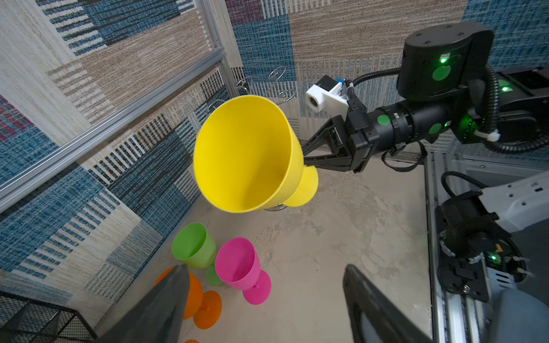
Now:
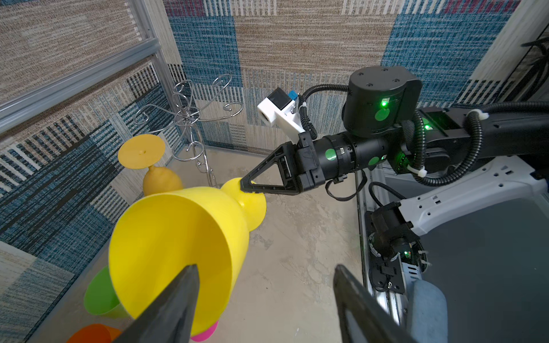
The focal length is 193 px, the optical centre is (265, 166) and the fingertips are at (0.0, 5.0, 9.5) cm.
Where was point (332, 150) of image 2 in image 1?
[386, 116]
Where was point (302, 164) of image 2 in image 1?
[353, 127]
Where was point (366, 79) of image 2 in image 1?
[424, 37]
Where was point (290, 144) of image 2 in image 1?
[339, 117]
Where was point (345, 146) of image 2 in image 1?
[400, 113]
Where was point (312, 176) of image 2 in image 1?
[365, 134]
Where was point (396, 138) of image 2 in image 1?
[462, 102]
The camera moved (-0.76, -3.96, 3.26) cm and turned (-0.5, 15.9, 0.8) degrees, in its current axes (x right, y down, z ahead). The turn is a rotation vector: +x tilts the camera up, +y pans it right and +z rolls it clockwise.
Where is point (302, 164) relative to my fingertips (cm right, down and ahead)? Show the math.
Match in image 1: (353, 127)
Lens distortion: small, but non-square pixels can throw off triangulation
Estimated depth ≈ 23.2 cm
Right of the camera = (x - centre x) × depth / focal length = (302 - 265) × 23.2 / 193 = 4.4 cm
Down from the camera = (y - centre y) × depth / focal length = (164 - 166) × 23.2 / 193 = -0.2 cm
Offset = (right, down, depth) - fingertips = (4.4, -0.2, 23.2) - (0.0, 5.0, 9.5) = (4.4, -5.2, 13.7) cm
If I closed now, would that point be between the fingertips? no
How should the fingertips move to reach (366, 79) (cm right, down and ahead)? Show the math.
Match in image 1: (424, 37)
Lens distortion: small, but non-square pixels can throw off triangulation
Estimated depth ≈ 22.1 cm
Right of the camera ≈ 11.6 cm
Down from the camera ≈ -9.5 cm
Offset = (right, down, depth) - fingertips = (11.6, -9.5, 22.1) - (0.0, 5.0, 9.5) = (11.6, -14.5, 12.6) cm
If I closed now, would that point be between the fingertips? no
